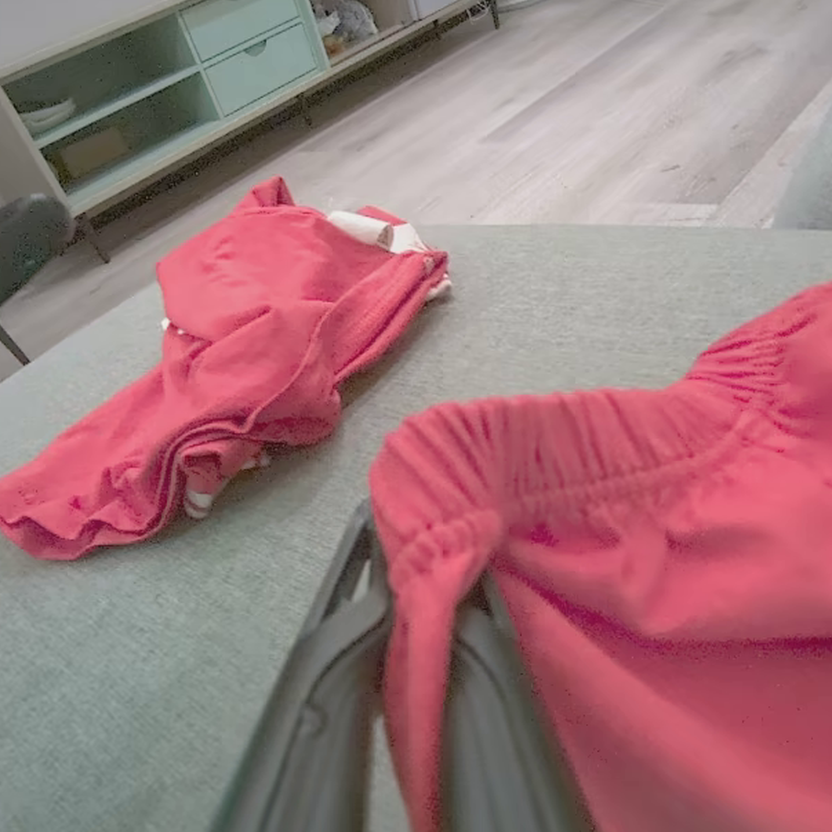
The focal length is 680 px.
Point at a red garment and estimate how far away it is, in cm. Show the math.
Position in the image: (291, 300)
Edge pixels: (76, 556), (338, 230)
Size in the image = √((338 − 76)² + (556 − 230)²) = 418 px
Real size ≈ 18.5 cm
Distance = focal length × real size ÷ size in the image = 680 × 18.5 ÷ 418 = 30.1 cm
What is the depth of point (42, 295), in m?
1.888
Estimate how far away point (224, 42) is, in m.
1.936
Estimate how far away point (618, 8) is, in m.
2.356
